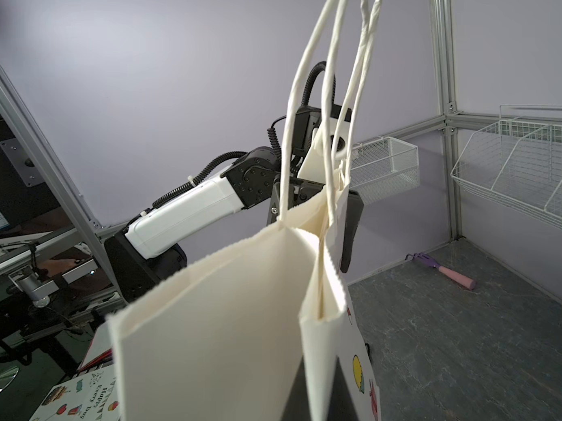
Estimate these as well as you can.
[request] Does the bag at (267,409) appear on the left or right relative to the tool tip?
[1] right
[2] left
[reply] 2
